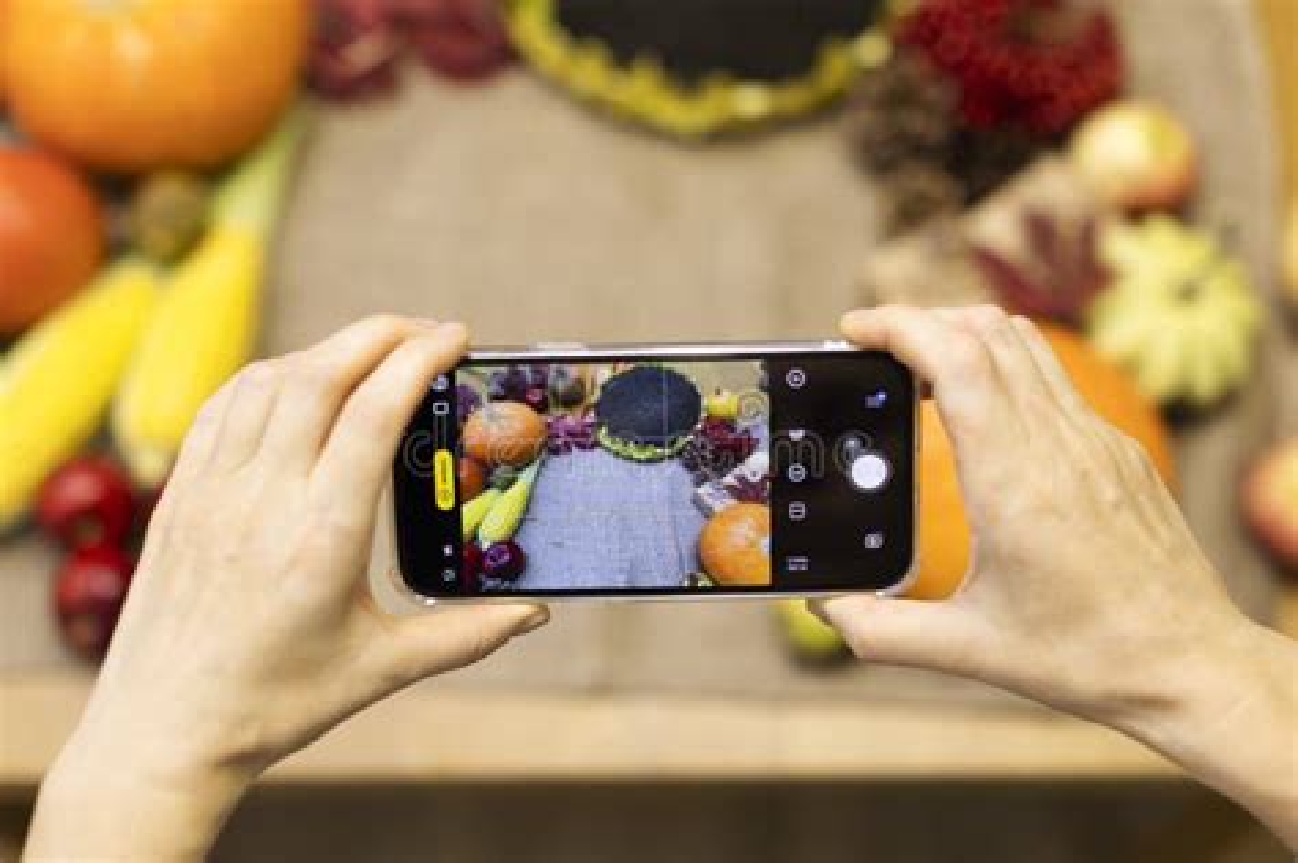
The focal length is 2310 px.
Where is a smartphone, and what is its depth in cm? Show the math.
Location: (658, 475)
Edges: (395, 486), (910, 464)
Size in the image = √((910 − 395)² + (486 − 464)²) = 515 px
Physical size ≈ 16.5 cm
Depth = focal length × physical size / size in the image = 2310 × 16.5 / 515 = 74.0 cm
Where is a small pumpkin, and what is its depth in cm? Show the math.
Location: (1176, 313)
Edges: (1129, 226), (1219, 398)
Size in the image = √((1219 − 1129)² + (398 − 226)²) = 194 px
Physical size ≈ 8.3 cm
Depth = focal length × physical size / size in the image = 2310 × 8.3 / 194 = 98.8 cm
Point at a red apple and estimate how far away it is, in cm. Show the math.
Location: (1137, 157)
Edges: (1077, 130), (1195, 184)
Size in the image = √((1195 − 1077)² + (184 − 130)²) = 130 px
Physical size ≈ 5.7 cm
Depth = focal length × physical size / size in the image = 2310 × 5.7 / 130 = 101.3 cm
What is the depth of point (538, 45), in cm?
105.1
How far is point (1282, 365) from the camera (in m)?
1.037
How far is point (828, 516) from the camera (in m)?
0.741
